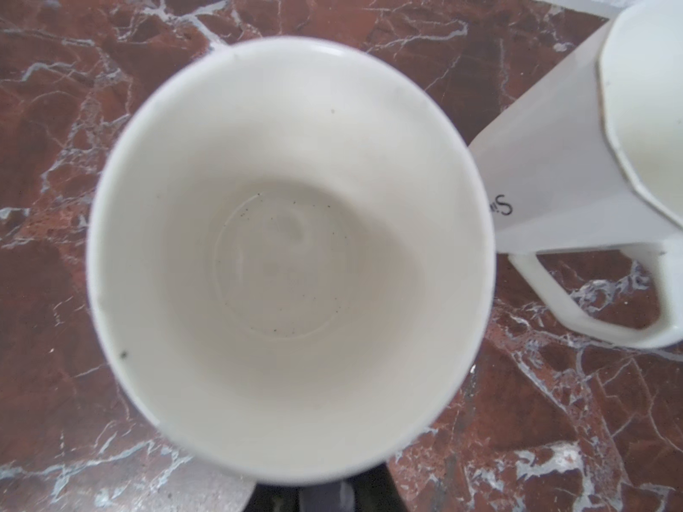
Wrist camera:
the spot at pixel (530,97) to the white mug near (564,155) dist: 3.6 centimetres.
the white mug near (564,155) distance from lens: 11.2 centimetres.
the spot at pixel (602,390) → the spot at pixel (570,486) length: 6.6 centimetres.
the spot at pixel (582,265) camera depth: 23.0 centimetres.
